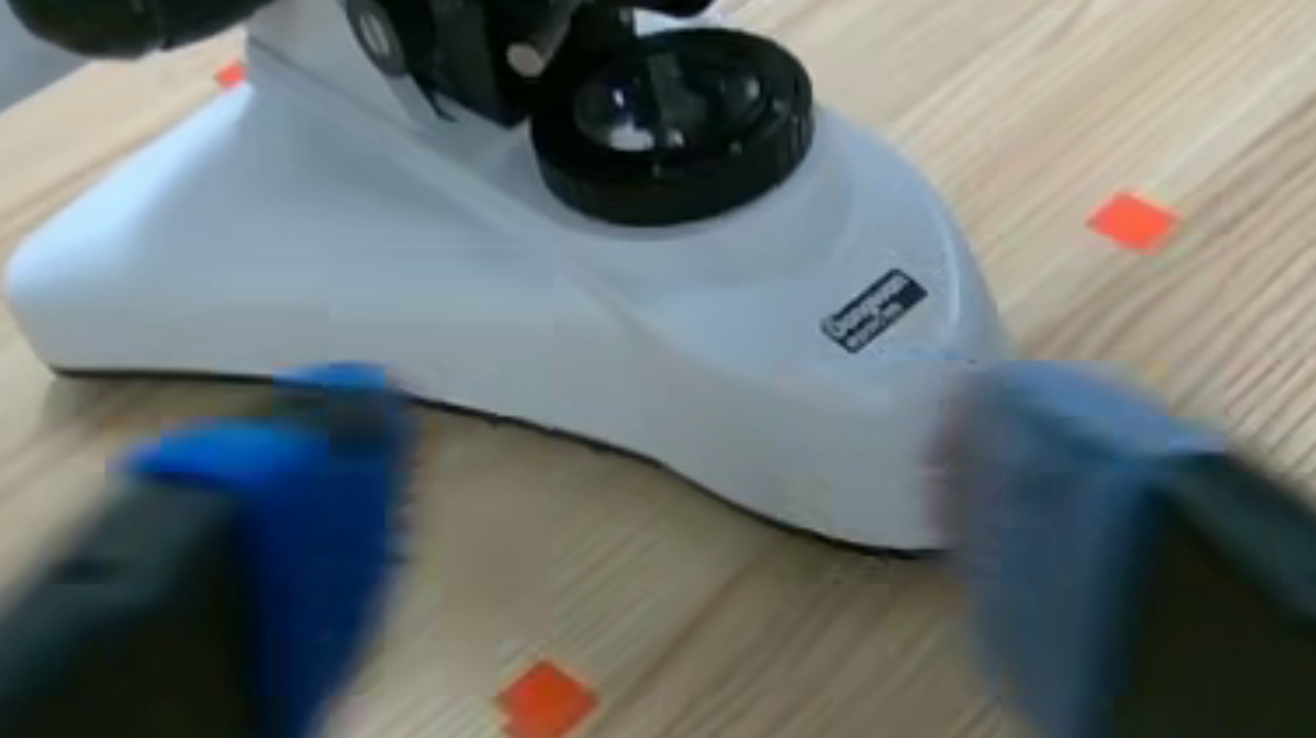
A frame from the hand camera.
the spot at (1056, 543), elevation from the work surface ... 16.2 centimetres
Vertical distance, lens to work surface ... 25.9 centimetres
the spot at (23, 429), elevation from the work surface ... 0.0 centimetres
